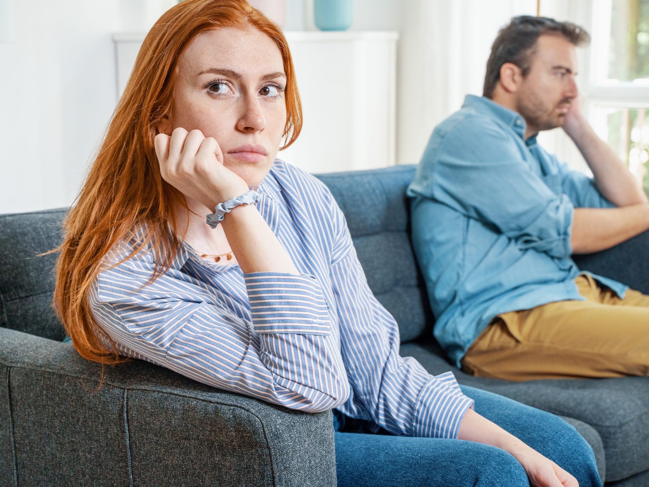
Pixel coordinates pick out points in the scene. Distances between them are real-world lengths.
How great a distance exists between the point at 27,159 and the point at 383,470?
2.05 m

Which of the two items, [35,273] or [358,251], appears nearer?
[35,273]

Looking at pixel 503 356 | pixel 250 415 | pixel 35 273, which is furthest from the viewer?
pixel 503 356

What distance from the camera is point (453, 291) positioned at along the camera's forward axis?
1846 mm

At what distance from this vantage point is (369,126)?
11.0 feet

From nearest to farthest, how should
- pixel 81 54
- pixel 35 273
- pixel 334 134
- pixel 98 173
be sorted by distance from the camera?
pixel 98 173 → pixel 35 273 → pixel 81 54 → pixel 334 134

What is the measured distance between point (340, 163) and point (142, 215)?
2.35m

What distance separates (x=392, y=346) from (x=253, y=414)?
17.0 inches

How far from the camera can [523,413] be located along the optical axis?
1160 mm

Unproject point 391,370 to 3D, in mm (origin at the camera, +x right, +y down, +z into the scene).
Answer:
(113, 212, 1183)

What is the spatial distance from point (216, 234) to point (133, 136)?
0.65ft

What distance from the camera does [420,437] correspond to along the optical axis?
1.10 m

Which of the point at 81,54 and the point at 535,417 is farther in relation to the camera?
the point at 81,54

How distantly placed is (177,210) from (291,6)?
269 cm

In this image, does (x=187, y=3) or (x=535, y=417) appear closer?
(x=187, y=3)

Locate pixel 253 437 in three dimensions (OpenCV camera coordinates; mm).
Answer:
(-83, 226, 827)

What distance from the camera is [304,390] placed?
869 mm

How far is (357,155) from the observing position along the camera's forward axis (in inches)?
130

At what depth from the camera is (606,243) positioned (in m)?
2.00

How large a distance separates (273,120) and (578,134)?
1567 mm

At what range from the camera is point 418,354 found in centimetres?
183

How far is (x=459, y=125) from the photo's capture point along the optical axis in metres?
1.92

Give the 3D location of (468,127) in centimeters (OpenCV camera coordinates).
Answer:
(39, -31, 190)
